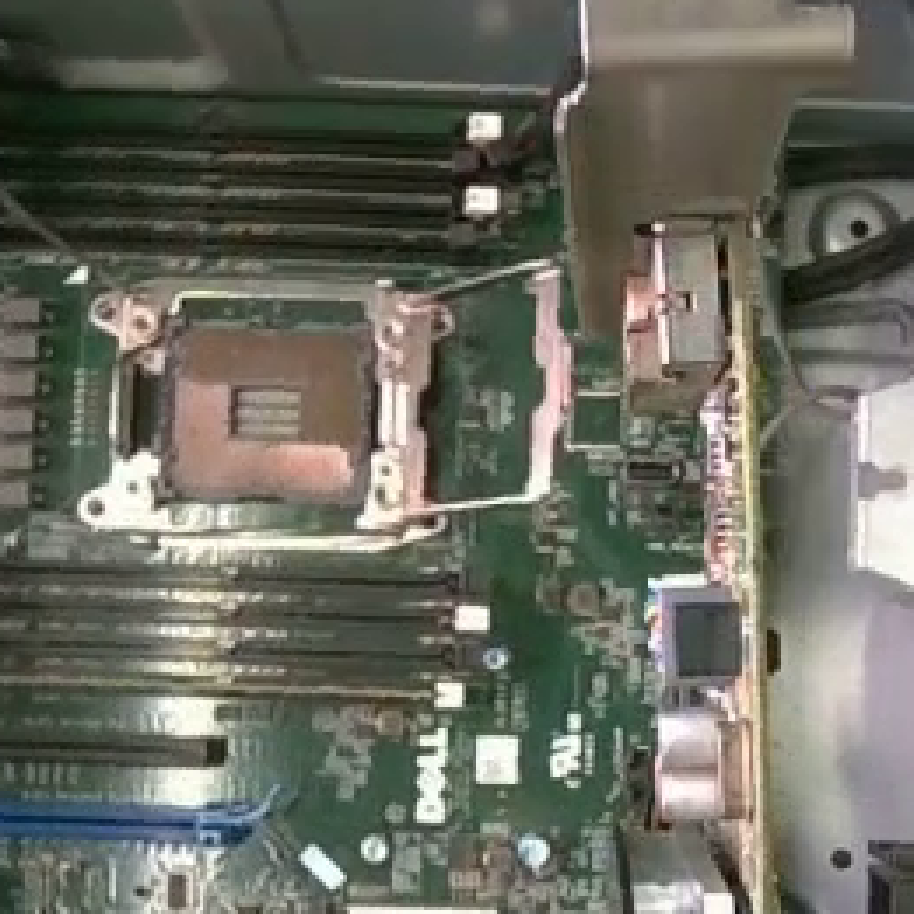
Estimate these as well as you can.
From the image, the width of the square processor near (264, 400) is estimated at 5.7 cm.
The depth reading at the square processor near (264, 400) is 38.8 cm.
